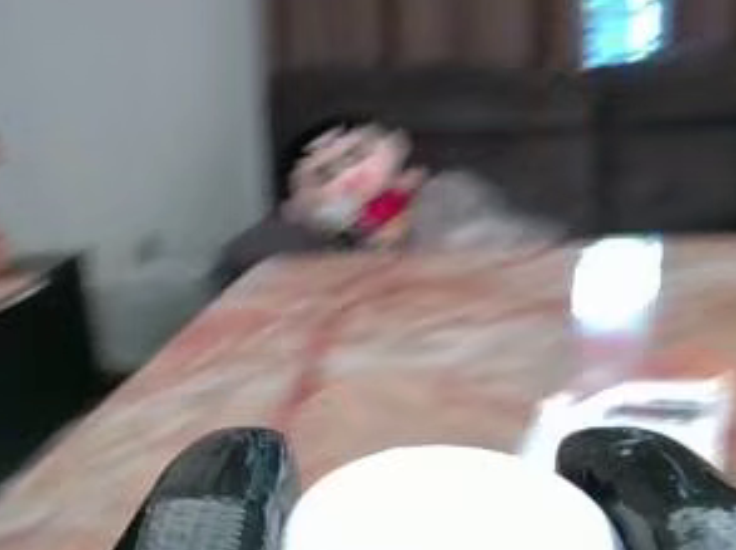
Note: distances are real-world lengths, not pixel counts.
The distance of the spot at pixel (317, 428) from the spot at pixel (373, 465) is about 22 inches.
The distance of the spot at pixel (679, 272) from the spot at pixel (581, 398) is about 14 inches.
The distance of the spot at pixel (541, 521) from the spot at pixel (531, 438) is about 21 inches.
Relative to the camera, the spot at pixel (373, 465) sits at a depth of 4 inches.
